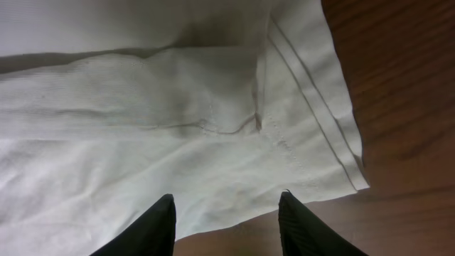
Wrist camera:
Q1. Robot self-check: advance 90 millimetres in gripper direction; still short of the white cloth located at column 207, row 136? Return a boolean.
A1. false

